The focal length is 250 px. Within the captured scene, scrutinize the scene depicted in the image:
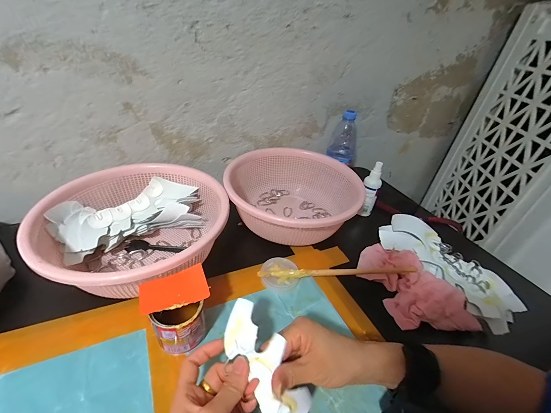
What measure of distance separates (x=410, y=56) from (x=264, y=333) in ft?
2.413

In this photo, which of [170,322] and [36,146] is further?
[36,146]

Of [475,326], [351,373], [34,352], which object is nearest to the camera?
[351,373]

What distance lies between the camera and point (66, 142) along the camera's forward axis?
0.458m

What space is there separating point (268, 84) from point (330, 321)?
1.592ft

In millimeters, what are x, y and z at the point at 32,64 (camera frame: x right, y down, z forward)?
(-367, -215, 383)

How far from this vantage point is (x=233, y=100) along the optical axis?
1.774ft

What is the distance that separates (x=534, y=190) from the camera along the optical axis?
532 mm

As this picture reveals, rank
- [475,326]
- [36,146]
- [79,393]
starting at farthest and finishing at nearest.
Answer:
[36,146] → [475,326] → [79,393]

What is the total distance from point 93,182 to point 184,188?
150 mm

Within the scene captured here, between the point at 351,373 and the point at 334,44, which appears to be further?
the point at 334,44

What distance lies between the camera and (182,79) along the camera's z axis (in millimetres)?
476

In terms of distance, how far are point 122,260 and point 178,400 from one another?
27.8cm

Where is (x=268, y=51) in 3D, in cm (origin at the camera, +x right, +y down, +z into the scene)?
(-1.3, -31.5, 51.5)

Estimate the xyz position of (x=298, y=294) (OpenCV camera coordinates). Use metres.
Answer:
(0.037, 0.145, 0.415)

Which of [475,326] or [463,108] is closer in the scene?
[475,326]

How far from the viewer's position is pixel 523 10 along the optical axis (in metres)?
0.687

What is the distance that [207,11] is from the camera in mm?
436

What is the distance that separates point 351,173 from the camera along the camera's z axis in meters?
0.556

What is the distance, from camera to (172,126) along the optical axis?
51.7 cm

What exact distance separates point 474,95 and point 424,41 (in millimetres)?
319

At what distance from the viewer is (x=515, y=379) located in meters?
0.291

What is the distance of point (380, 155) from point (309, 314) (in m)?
0.738
